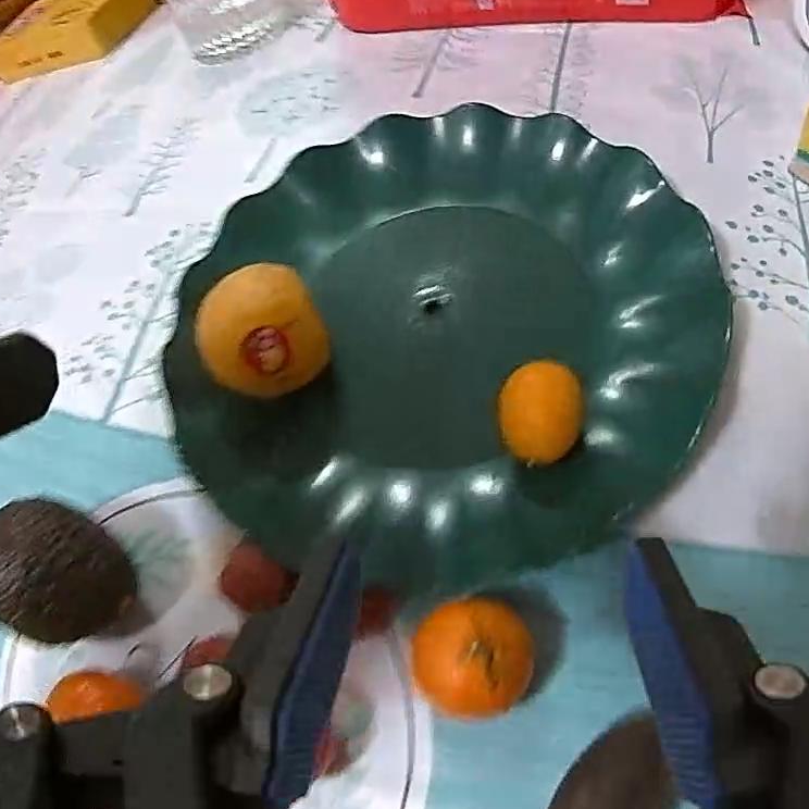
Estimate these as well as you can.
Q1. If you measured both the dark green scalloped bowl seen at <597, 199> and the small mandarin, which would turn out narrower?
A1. The small mandarin

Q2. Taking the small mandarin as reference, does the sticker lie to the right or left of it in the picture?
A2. Left

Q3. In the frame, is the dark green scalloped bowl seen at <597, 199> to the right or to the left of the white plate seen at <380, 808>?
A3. Right

